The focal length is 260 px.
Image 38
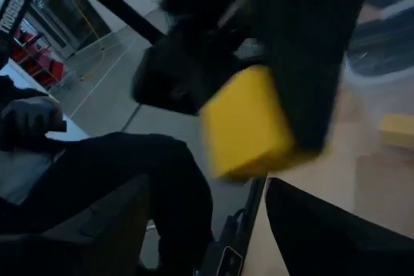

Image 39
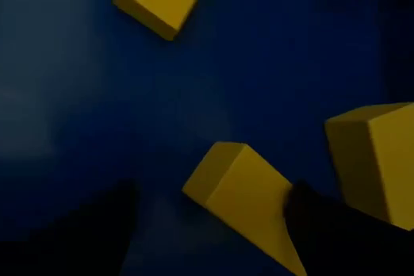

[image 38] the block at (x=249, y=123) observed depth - 9.1 centimetres
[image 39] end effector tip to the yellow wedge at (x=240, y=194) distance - 1.7 centimetres
